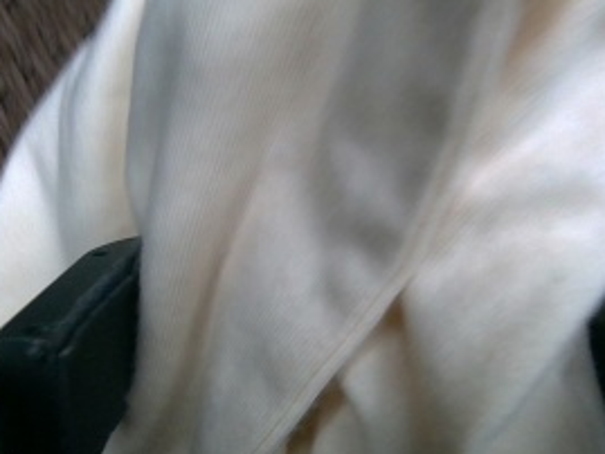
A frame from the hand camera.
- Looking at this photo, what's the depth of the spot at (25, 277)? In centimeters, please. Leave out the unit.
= 15.3
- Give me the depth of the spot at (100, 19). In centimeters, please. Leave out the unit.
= 17.3
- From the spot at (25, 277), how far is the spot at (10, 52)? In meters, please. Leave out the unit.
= 0.083
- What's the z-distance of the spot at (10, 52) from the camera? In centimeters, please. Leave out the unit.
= 17.4
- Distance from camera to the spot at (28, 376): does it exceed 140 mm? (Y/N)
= N
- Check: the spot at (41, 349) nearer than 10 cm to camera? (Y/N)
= Y
